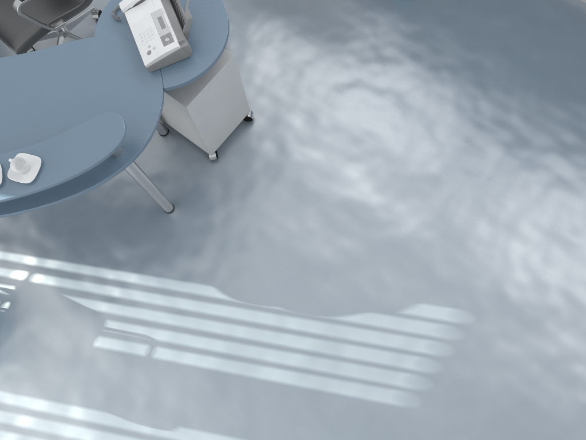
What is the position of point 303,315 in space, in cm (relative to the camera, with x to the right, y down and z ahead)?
(6, 50, 264)

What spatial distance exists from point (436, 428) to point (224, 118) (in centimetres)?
190

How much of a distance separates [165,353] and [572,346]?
205 centimetres

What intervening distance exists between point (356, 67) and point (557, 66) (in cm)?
117

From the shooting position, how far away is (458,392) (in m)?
2.48

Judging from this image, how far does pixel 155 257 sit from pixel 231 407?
89cm

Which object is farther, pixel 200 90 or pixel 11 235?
pixel 11 235

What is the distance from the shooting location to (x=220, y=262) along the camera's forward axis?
9.03 ft

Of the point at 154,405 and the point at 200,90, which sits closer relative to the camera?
the point at 200,90

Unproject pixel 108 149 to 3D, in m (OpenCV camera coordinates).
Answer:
(-0.72, -0.28, 1.99)

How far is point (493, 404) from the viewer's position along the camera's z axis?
8.05 ft

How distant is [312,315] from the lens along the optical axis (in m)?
2.64

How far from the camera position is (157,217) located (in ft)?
9.36

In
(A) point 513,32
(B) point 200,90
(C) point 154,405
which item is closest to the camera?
(B) point 200,90

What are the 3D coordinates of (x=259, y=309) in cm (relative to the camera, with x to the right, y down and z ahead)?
(-18, 47, 266)

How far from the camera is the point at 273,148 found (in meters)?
2.94

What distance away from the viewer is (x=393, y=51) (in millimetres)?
3078

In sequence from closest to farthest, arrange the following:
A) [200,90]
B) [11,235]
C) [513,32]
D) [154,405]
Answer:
[200,90]
[154,405]
[11,235]
[513,32]

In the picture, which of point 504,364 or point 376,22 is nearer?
point 504,364

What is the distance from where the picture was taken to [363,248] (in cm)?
272

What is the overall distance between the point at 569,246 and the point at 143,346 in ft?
7.51

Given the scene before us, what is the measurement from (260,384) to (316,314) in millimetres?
449

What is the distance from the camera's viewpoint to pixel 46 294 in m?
2.76
